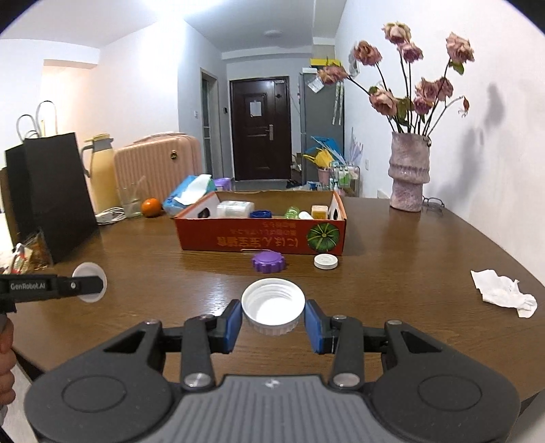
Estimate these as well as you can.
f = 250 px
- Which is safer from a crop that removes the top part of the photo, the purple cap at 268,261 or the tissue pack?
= the purple cap
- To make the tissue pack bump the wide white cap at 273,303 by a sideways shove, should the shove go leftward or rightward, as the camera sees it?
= rightward
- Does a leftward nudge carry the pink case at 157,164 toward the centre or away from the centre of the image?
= away from the centre
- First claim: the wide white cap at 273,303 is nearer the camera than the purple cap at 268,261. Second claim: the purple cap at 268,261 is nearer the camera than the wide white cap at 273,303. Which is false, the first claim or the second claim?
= the second claim
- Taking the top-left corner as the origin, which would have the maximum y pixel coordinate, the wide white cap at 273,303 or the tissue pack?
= the wide white cap
